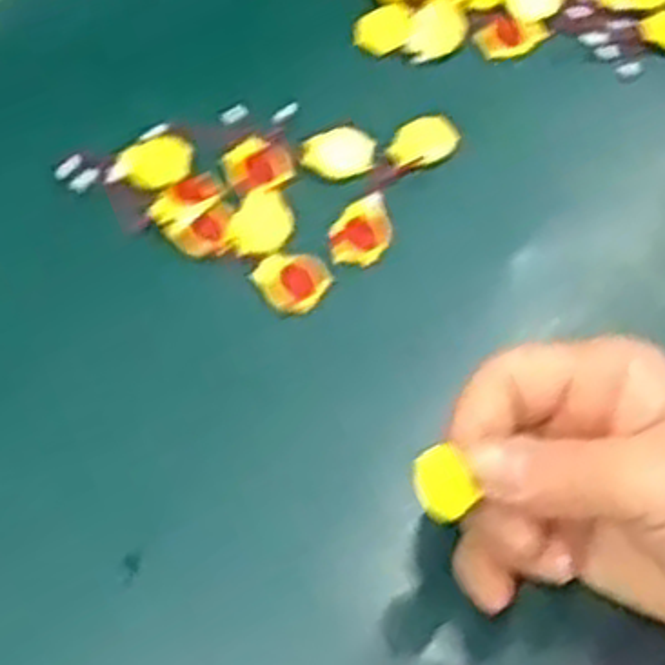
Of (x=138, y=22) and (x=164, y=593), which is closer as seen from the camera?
(x=164, y=593)

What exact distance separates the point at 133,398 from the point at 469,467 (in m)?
0.139

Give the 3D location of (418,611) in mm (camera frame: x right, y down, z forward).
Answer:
(29, 91, 435)

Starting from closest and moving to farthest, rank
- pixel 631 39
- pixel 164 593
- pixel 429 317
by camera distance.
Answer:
pixel 164 593 < pixel 429 317 < pixel 631 39

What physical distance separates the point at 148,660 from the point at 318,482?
79 mm

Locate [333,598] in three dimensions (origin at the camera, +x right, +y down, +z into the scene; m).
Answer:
(0.001, 0.087, 0.439)

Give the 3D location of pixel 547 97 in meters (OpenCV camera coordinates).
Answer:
(0.088, -0.096, 0.518)

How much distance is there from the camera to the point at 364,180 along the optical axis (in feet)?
1.633

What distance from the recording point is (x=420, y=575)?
43.9 centimetres

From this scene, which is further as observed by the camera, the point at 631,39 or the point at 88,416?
the point at 631,39

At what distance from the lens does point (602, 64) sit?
20.82 inches

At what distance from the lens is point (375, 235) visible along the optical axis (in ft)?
1.596

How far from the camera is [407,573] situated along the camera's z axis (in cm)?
44.2

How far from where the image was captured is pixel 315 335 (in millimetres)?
472

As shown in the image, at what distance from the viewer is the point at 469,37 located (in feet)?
1.739

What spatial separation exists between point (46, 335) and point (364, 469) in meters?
0.121

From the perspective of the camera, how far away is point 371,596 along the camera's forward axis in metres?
0.439

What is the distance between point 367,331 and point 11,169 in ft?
0.474

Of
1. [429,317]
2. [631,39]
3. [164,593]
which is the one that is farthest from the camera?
[631,39]

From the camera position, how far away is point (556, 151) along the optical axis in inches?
20.07

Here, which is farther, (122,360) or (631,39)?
(631,39)

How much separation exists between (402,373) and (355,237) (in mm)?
55

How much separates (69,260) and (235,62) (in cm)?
11.0
